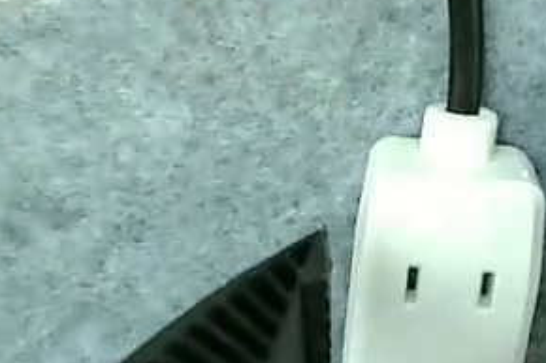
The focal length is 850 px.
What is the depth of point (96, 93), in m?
0.137
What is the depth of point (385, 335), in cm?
13.3
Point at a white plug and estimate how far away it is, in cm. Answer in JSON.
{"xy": [449, 230], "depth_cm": 12.7}
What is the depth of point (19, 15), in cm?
13.0
